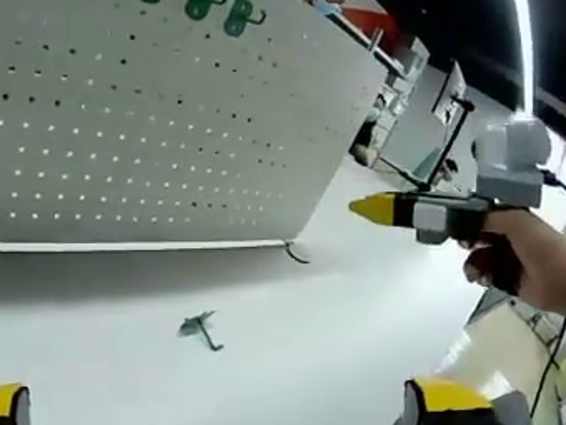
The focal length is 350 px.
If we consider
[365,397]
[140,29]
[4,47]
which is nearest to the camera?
[4,47]

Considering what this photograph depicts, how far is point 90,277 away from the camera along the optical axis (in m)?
0.347

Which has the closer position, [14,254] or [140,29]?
[140,29]

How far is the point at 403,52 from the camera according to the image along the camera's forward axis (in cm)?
419.7

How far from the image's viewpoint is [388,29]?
401.9 cm

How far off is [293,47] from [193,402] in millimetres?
410

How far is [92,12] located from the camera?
0.773ft

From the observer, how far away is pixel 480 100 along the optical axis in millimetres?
4676

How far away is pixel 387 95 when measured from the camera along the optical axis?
14.199 feet

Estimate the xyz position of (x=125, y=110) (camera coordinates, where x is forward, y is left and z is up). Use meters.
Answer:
(0.316, 0.154, 0.104)

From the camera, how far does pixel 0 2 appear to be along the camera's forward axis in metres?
0.174

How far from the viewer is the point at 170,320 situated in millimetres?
360

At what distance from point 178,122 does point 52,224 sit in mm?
183

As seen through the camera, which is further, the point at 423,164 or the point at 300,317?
the point at 423,164

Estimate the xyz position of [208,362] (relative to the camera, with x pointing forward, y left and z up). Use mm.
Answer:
(339, 73, -157)

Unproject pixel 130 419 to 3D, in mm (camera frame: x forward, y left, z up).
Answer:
(237, 120, -174)

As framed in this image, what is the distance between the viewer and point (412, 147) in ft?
15.943

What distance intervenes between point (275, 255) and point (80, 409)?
425mm

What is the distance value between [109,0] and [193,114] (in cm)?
16.1

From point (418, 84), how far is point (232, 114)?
17.414 feet

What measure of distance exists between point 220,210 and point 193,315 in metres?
0.166

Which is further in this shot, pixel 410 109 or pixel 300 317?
pixel 410 109

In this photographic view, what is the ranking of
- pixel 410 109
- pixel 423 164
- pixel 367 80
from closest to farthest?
1. pixel 367 80
2. pixel 423 164
3. pixel 410 109
